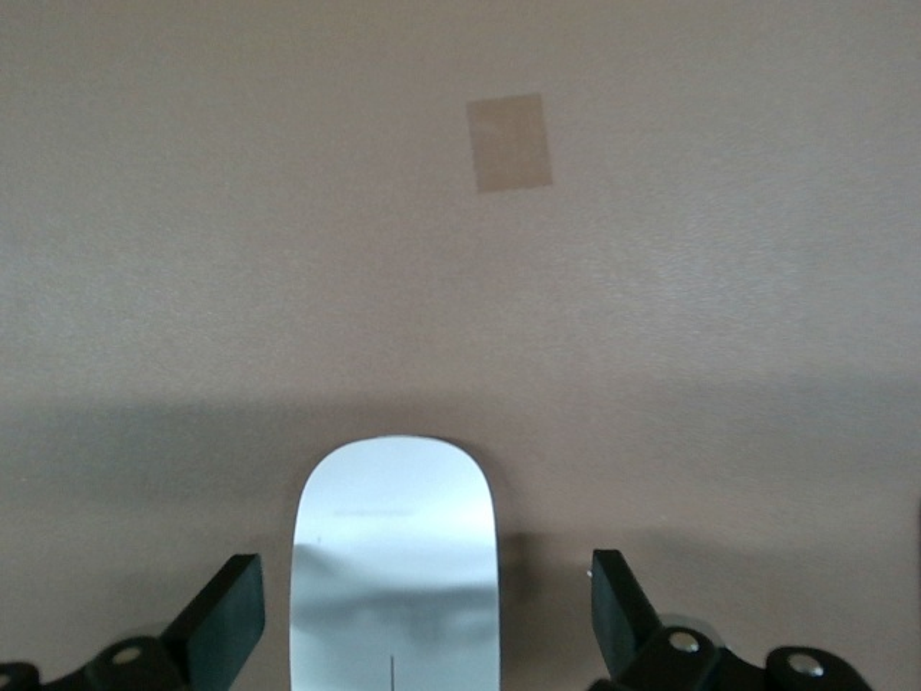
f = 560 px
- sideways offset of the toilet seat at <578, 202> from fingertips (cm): No toilet seat visible.
